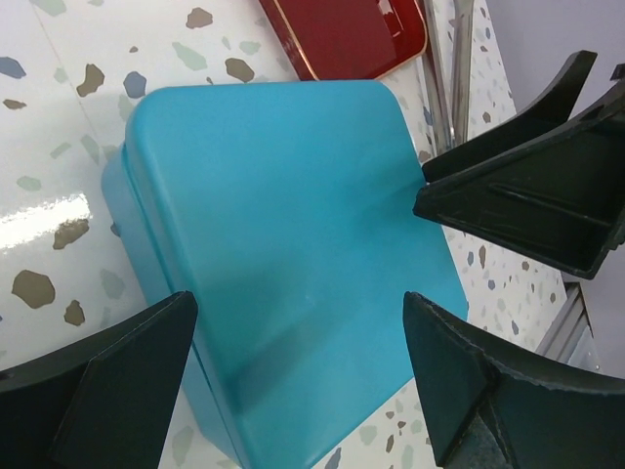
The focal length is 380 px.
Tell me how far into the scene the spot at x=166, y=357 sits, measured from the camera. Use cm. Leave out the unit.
11.8
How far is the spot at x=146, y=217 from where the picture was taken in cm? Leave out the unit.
15.7
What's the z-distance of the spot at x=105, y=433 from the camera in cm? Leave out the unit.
8.4
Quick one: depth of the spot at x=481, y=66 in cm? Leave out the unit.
46.6
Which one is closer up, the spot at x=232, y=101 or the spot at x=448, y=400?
spot at x=448, y=400
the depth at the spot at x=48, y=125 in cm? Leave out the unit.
18.6
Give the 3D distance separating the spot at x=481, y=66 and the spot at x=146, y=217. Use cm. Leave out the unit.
46.0
